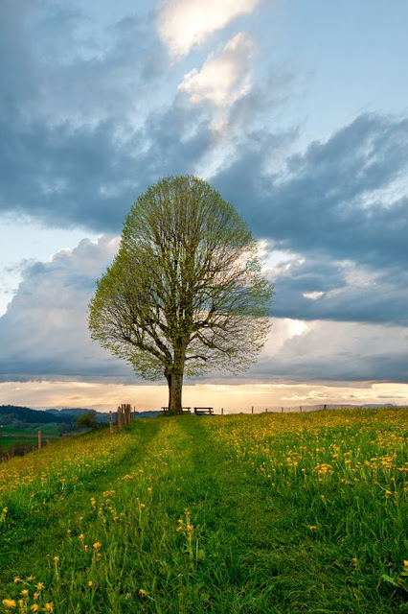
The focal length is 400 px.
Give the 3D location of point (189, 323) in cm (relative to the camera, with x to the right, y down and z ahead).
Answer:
(-139, 157, 3800)

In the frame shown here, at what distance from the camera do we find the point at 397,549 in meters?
4.47

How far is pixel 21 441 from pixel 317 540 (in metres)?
58.7

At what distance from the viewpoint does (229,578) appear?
4418mm

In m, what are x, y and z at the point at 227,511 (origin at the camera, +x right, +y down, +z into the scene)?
(0.39, 3.42, 6.76)

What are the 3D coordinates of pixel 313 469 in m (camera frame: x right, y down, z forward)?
(2.03, 3.01, 7.50)

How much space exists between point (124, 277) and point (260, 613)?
114 feet

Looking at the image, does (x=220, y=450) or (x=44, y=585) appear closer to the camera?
(x=44, y=585)

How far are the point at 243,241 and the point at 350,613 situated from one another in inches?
1479

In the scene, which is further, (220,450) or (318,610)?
(220,450)

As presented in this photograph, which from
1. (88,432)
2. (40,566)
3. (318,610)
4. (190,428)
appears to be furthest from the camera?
(88,432)

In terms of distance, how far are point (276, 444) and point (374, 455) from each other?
4.01m

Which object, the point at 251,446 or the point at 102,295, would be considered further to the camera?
the point at 102,295

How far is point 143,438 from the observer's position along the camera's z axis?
890 inches

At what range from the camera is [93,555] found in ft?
16.7

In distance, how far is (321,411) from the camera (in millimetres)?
30125

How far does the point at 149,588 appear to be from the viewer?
4.30m

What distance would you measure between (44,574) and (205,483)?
4.24 metres

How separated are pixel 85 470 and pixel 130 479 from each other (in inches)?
130

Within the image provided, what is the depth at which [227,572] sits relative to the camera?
14.6ft

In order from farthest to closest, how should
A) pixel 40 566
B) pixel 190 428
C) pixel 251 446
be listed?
pixel 190 428 → pixel 251 446 → pixel 40 566

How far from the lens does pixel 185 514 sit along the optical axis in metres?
6.27

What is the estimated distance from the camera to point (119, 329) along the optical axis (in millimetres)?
38688
